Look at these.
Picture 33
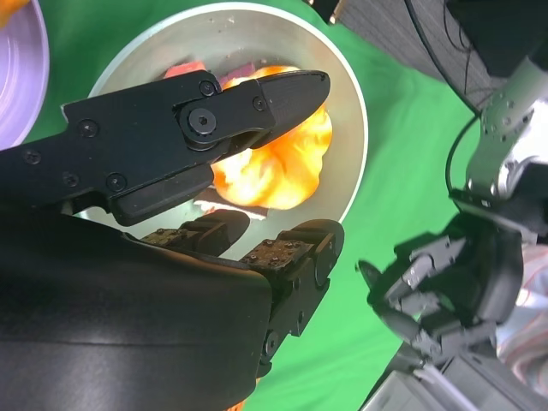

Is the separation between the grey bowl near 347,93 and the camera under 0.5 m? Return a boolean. true
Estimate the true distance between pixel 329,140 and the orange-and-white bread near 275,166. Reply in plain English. That's roughly 0.047 m.
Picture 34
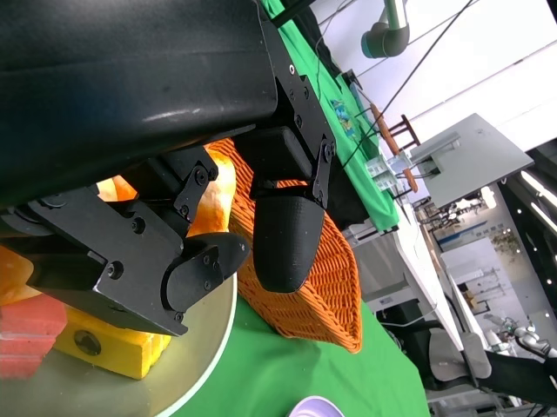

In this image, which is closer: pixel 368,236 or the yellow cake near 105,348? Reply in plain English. That would be the yellow cake near 105,348.
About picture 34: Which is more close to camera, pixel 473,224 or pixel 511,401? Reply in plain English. Pixel 511,401 sits closer.
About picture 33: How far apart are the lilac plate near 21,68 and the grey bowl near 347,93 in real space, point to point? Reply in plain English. Approximately 0.210 m.
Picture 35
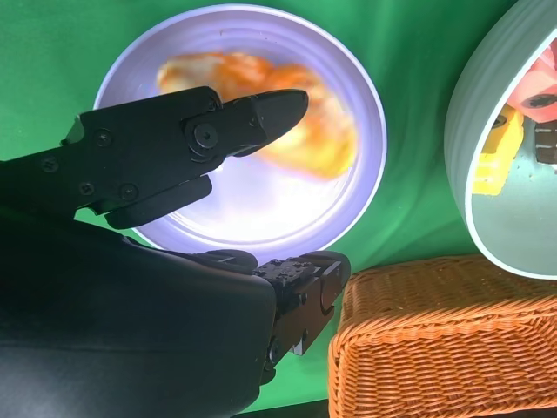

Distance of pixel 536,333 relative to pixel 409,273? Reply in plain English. About 0.215 m apart.
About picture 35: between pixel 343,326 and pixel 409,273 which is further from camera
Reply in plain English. I'd go with pixel 409,273.
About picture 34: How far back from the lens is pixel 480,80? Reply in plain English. Estimated at 1.749 m.
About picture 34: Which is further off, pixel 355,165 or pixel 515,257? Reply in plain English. Looks like pixel 515,257.
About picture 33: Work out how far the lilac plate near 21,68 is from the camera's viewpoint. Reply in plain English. It's roughly 0.208 m from the lens.
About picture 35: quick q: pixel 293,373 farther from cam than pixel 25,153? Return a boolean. true
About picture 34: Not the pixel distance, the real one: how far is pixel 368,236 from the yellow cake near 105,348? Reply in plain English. Around 0.967 m, point to point.
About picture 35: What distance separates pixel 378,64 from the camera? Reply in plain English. About 0.222 m.
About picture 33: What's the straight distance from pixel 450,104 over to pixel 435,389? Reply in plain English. Looks like 2.028 m.
